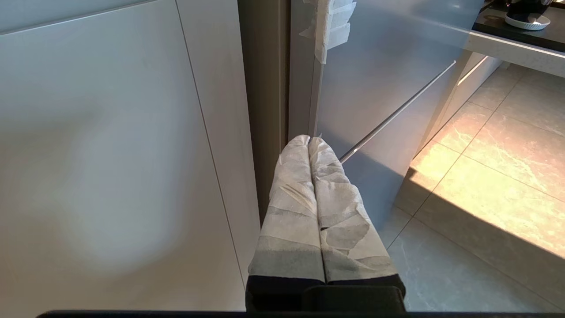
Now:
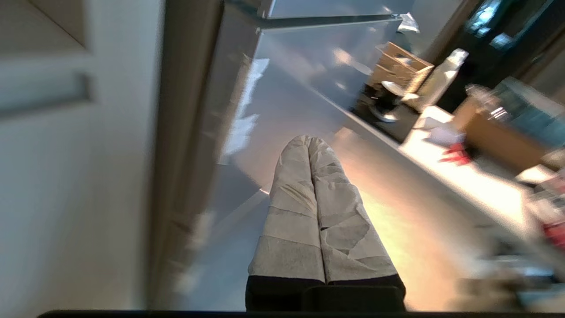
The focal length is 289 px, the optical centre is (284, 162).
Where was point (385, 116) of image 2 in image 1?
[533, 24]
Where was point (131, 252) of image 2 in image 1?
[241, 185]
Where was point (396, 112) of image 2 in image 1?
[550, 15]
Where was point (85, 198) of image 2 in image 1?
[184, 102]
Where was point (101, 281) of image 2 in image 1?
[218, 213]
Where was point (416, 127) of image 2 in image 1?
out of view
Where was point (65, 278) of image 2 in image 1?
[183, 199]
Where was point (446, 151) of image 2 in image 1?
out of view
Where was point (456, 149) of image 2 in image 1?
out of view
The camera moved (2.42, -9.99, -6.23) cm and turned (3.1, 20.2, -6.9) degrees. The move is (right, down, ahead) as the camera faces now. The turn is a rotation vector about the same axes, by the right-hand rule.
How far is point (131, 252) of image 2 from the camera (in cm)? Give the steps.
In image 1: (241, 185)
Lens distortion: small
With the camera's turn undone = (241, 185) rotated by (-3.1, -20.2, 6.9) degrees = (122, 192)
Shift in y = 192 − 252 = -60 px
Pixels from centre = 192 − 162 = 30 px
Depth = (focal length × move down − pixels from centre × move ahead) ÷ shift = (289 × (-9.99) − 30 × (-6.23)) ÷ (-60) = (-2887.11 − (-186.9)) ÷ (-60) = -2700.21 ÷ (-60) = 45.0 cm
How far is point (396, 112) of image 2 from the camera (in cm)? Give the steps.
In image 1: (550, 15)
Lens distortion: small
With the camera's turn undone = (550, 15) rotated by (-3.1, -20.2, 6.9) degrees = (411, 82)
Shift in y = 82 − 112 = -30 px
Pixels from centre = 82 − 162 = -80 px
Depth = (focal length × move down − pixels from centre × move ahead) ÷ shift = (289 × (-9.99) − (-80) × (-6.23)) ÷ (-30) = (-2887.11 − 498.4) ÷ (-30) = -3385.51 ÷ (-30) = 112.9 cm
